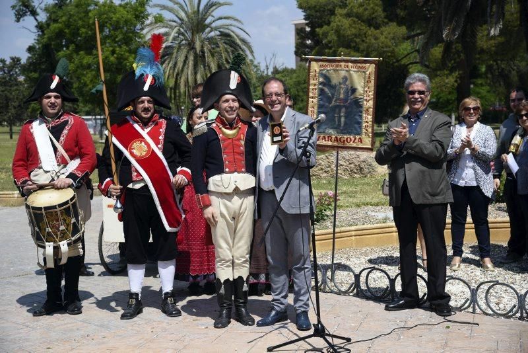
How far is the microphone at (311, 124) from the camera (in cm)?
502.3
